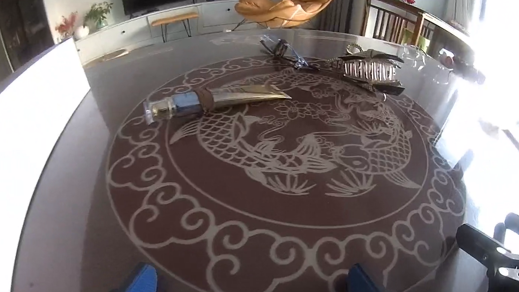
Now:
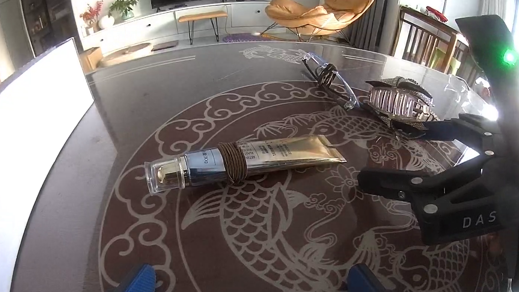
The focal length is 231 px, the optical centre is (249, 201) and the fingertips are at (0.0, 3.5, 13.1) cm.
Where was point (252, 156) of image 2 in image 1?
[218, 95]
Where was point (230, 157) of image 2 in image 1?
[202, 95]
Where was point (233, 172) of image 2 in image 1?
[205, 104]
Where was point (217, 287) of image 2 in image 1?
[195, 171]
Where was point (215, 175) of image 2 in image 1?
[193, 107]
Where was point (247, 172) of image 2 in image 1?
[214, 104]
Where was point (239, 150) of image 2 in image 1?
[209, 91]
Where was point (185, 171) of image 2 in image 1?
[172, 107]
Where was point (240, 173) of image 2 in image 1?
[210, 104]
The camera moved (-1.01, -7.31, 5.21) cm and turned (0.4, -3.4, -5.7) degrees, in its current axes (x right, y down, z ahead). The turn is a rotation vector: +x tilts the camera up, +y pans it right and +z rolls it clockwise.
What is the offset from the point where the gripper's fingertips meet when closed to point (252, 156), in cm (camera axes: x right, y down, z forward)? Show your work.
Same point in image 1: (218, 95)
Lens distortion: too large to triangulate
Depth ≈ 15.2 cm
Right of the camera = (x - centre x) * depth / focal length = (252 - 249) * 15.2 / 231 = 0.2 cm
Down from the camera = (y - centre y) * depth / focal length = (156 - 201) * 15.2 / 231 = -3.0 cm
Offset = (right, down, depth) - fingertips = (0.2, -3.0, 15.2) - (0.0, 3.5, 13.1) = (0.2, -6.5, 2.1) cm
Between the fingers? no
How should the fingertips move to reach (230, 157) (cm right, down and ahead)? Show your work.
Same point in image 1: (202, 95)
Lens distortion: too large to triangulate
Depth ≈ 14.5 cm
Right of the camera = (x - centre x) * depth / focal length = (230 - 249) * 14.5 / 231 = -1.2 cm
Down from the camera = (y - centre y) * depth / focal length = (157 - 201) * 14.5 / 231 = -2.8 cm
Offset = (right, down, depth) - fingertips = (-1.2, -2.8, 14.5) - (0.0, 3.5, 13.1) = (-1.2, -6.3, 1.4) cm
Between the fingers? no
